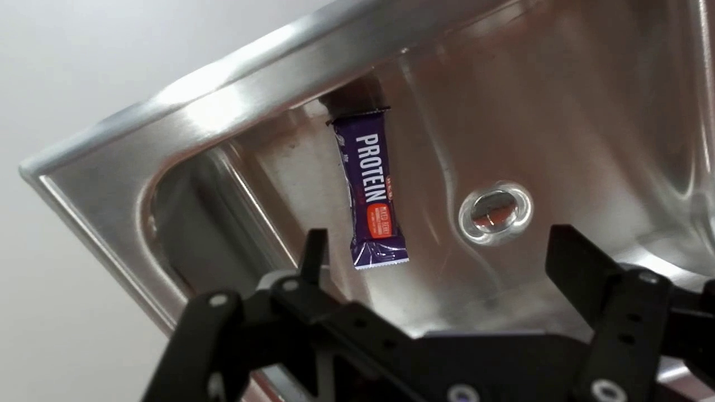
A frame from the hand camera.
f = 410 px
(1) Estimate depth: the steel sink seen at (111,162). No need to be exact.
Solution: About 216 millimetres
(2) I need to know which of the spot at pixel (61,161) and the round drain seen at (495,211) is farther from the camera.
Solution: The round drain seen at (495,211)
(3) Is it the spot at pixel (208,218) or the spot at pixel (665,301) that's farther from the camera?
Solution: The spot at pixel (208,218)
